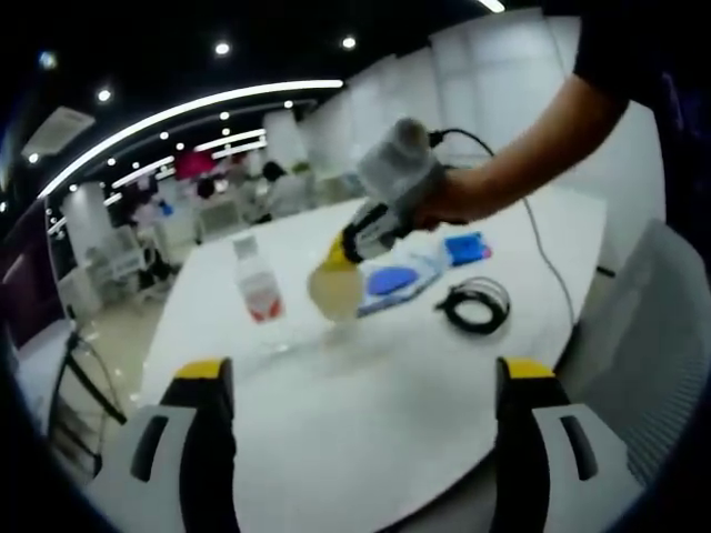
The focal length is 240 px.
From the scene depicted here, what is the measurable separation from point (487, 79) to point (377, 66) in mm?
2208

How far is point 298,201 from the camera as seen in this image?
2483 millimetres

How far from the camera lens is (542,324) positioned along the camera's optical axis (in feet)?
0.93

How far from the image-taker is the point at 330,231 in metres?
0.83

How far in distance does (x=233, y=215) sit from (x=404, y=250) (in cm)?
196.5

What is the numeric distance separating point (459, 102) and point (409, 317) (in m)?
2.88

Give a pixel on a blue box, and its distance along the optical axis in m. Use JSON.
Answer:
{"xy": [464, 247], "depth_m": 0.504}

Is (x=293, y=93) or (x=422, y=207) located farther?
(x=293, y=93)

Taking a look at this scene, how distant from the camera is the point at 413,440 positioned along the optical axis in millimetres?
183

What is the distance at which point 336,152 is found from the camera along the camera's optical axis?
4.83 meters

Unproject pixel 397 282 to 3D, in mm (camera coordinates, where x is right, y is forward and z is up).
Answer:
(65, 443, -38)

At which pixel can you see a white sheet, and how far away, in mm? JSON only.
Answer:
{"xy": [392, 279], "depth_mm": 458}

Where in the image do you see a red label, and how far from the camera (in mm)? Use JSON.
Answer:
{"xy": [256, 291], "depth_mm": 275}

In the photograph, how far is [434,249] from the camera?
588mm

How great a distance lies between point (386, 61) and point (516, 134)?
100.23 inches

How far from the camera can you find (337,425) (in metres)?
0.21

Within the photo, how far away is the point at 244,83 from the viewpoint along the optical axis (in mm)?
2946

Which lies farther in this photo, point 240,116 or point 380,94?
point 240,116

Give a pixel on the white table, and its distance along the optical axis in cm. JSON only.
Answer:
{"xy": [366, 388], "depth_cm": 25.5}

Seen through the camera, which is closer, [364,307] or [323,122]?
[364,307]

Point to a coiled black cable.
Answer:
(476, 303)

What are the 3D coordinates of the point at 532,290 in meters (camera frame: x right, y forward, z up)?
(0.323, 0.363, -0.053)
